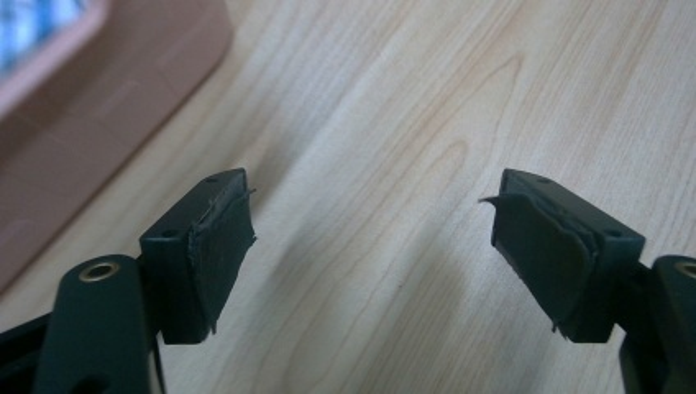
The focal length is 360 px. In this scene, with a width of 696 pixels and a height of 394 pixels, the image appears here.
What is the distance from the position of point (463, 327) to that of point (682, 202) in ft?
0.308

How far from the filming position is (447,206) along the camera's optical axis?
4.95 inches

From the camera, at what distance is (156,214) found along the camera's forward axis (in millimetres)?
123

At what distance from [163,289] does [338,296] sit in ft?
0.190

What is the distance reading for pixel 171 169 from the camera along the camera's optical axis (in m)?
0.129

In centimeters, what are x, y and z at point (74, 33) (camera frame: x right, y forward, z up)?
(-6.5, 8.5, 3.9)

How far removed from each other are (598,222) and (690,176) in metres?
0.098

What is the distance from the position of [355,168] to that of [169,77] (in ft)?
0.233

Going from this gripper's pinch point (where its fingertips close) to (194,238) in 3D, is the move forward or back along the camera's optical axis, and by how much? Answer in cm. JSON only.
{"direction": "back", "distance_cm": 4.1}

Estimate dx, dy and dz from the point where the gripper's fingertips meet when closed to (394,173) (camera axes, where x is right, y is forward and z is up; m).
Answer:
(0.007, 0.018, 0.011)

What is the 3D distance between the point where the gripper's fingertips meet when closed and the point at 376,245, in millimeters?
17

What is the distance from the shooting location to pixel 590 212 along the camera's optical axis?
7.5cm

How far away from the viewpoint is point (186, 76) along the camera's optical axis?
0.128m

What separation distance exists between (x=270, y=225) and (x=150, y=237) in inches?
2.20

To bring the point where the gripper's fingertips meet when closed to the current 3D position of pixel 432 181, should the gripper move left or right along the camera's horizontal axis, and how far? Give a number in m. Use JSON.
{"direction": "right", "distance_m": 0.020}

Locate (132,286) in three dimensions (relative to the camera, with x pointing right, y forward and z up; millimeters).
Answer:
(-39, 64, -16)

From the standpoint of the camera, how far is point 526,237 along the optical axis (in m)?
0.088

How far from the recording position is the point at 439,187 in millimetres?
128

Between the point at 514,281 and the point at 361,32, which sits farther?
the point at 361,32

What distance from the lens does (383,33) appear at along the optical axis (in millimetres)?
149

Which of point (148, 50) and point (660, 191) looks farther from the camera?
point (660, 191)

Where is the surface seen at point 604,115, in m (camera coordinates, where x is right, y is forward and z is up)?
(0.101, 0.139, 0.032)

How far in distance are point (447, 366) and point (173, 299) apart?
82mm

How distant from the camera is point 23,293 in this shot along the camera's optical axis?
11.4 centimetres

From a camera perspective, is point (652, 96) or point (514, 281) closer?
point (514, 281)
